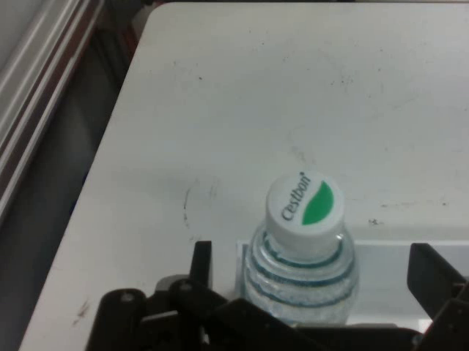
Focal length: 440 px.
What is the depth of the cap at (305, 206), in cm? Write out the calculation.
True size ≈ 3.7 cm
Endpoints: (305, 171), (305, 255)
Size in the image = 255 − 171 = 84 px
Depth = focal length × true size ÷ size in the image = 440 × 3.7 ÷ 84 = 19.4 cm
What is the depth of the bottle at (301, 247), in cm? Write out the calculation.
True size ≈ 5.2 cm
Endpoints: (248, 247), (353, 247)
Size in the image = 353 − 248 = 105 px
Depth = focal length × true size ÷ size in the image = 440 × 5.2 ÷ 105 = 21.8 cm
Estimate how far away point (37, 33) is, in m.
0.648
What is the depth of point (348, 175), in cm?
41.0
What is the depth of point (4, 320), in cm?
61.6
